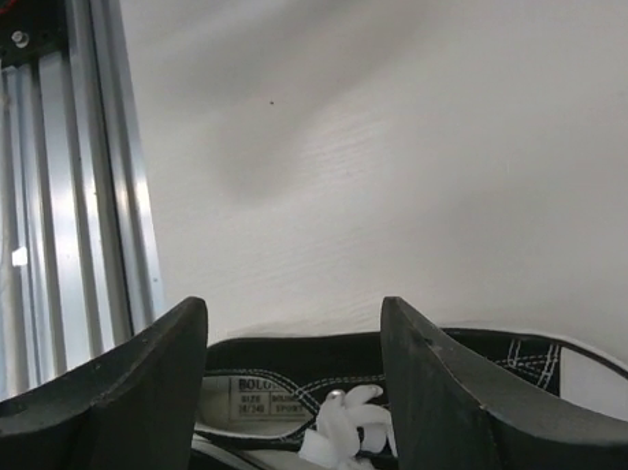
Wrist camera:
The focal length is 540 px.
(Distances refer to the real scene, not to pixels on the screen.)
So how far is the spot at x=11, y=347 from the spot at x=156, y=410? 33.8 centimetres.
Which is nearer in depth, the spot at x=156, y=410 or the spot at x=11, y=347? The spot at x=156, y=410.
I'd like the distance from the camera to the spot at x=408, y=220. 33.1 centimetres.
